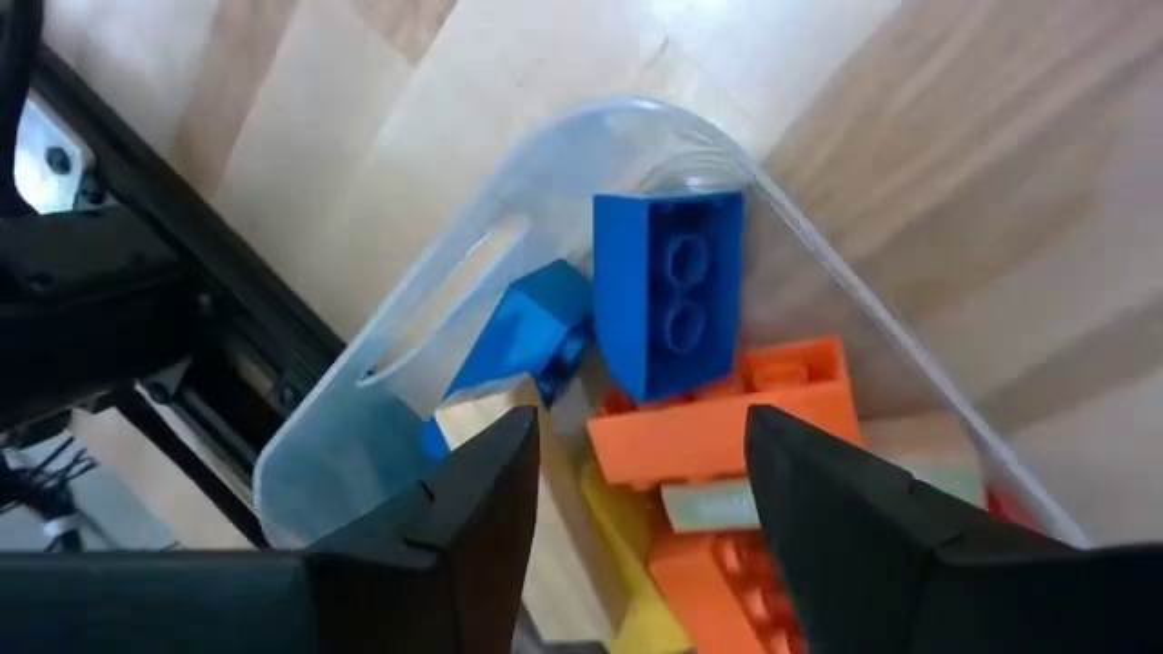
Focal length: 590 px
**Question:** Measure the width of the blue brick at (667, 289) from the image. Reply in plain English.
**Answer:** The span of the blue brick at (667, 289) from edge to edge is 4 cm.

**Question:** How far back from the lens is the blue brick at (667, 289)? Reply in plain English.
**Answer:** The z-distance from the camera to the blue brick at (667, 289) is 14 cm.

